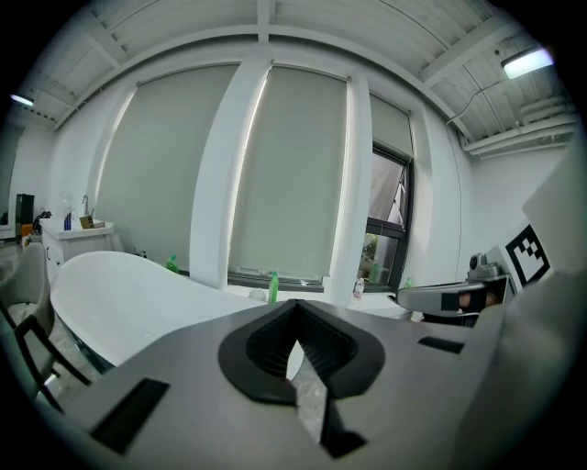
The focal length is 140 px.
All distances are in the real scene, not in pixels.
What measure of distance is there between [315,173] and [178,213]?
1047 mm

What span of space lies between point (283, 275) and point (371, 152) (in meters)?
1.178

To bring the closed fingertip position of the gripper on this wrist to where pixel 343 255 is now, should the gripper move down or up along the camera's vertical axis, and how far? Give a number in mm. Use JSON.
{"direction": "down", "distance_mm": 99}

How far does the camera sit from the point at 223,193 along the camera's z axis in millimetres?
722

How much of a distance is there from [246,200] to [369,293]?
136.6cm

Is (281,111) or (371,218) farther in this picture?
(371,218)

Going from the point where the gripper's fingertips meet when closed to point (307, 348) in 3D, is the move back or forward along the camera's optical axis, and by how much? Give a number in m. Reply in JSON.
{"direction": "back", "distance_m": 0.024}

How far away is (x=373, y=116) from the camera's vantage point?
3.241ft

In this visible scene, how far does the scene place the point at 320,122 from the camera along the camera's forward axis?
911mm

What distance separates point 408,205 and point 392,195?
0.671ft

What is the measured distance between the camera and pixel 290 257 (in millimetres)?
966

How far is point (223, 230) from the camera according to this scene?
77.3 cm

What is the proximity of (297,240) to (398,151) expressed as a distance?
1331mm

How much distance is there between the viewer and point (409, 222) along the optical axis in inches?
45.57

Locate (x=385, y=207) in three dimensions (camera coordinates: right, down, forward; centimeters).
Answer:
(95.7, -26.2, 129.1)

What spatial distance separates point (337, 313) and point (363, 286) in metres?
1.060

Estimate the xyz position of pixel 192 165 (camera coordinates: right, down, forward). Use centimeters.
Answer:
(-73.7, -48.4, 80.5)

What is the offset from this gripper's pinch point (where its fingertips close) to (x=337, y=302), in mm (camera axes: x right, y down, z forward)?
(288, 422, 752)

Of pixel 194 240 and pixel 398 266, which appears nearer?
pixel 194 240

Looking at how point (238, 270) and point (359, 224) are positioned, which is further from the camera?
point (238, 270)

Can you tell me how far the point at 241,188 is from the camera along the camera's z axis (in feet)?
2.917

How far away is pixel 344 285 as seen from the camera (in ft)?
2.769

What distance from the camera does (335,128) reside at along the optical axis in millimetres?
928

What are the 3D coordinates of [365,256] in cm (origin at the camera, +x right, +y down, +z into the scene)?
(80.9, 27.2, 146.6)

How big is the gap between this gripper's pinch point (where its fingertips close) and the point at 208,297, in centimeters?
80.9
